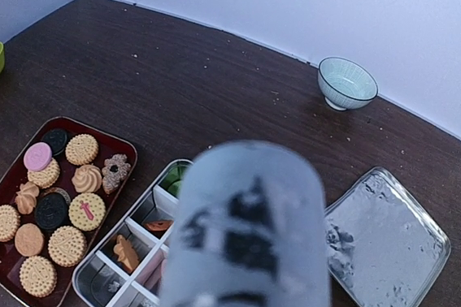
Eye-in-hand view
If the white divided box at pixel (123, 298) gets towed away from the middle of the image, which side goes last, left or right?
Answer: Right.
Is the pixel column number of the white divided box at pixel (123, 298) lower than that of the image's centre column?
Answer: Yes.
